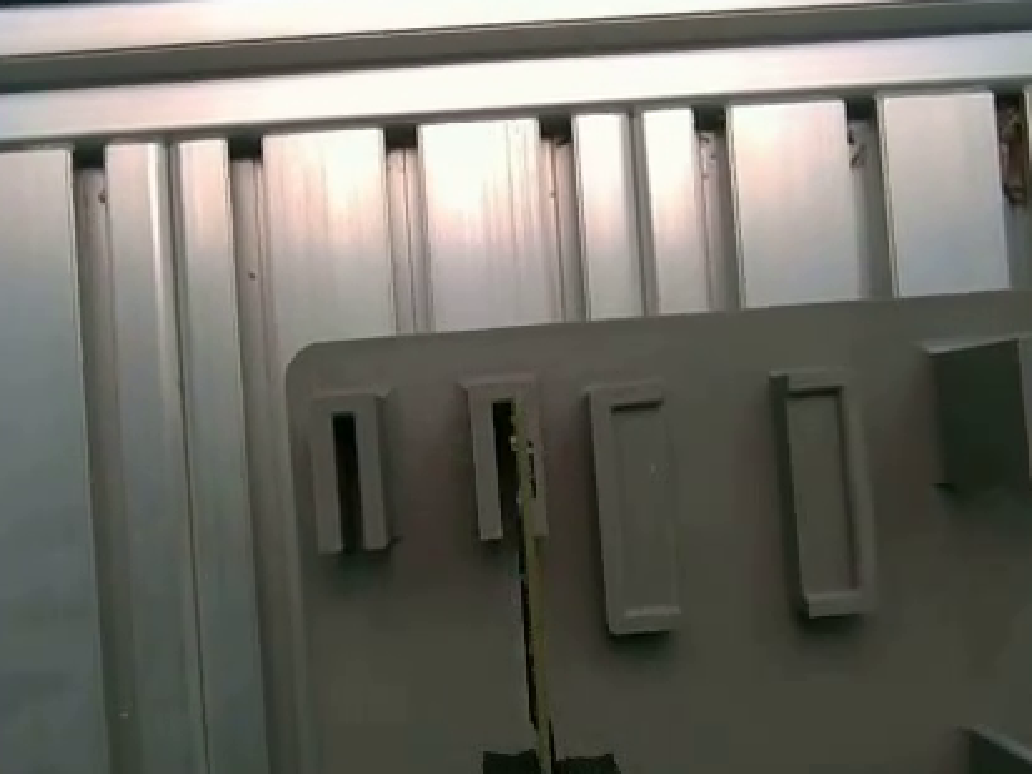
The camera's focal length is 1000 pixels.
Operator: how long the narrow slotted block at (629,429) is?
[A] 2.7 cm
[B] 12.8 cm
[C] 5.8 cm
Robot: C
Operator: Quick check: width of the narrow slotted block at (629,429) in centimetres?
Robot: 1.9 cm.
